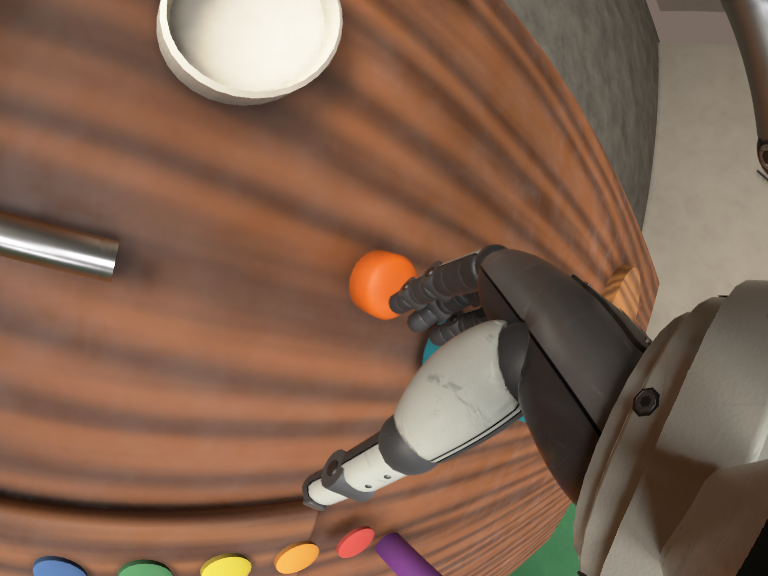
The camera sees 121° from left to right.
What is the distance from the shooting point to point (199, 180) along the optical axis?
162mm

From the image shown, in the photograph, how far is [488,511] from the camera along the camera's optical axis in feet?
1.75

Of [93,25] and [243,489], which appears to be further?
[243,489]

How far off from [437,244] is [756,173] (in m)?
5.55

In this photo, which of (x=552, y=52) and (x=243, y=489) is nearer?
(x=243, y=489)

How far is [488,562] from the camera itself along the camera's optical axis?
27.01 inches

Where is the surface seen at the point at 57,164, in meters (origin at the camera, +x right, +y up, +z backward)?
(-0.152, 0.057, -0.113)

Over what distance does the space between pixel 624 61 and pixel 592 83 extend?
1.25 m

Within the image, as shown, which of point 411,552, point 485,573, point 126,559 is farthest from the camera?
point 485,573

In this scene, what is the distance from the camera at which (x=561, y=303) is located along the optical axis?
2.79 inches

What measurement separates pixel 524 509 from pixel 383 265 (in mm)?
782

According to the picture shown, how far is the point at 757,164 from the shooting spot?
2.71 m

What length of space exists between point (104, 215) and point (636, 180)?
4.68 metres

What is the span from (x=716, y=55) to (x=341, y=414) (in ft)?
22.56

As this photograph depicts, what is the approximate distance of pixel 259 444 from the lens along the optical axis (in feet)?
0.73

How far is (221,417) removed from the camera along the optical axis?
7.88 inches

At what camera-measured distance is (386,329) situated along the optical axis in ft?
0.88

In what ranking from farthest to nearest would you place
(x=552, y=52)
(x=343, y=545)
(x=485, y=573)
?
(x=552, y=52), (x=485, y=573), (x=343, y=545)

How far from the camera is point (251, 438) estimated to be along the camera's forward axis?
0.22 m

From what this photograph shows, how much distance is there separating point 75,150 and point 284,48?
12.1cm

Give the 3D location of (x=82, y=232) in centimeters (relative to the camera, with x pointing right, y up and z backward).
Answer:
(-13.6, 2.5, -12.3)

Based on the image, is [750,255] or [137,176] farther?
[750,255]

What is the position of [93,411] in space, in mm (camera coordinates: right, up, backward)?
(-160, -68, -147)
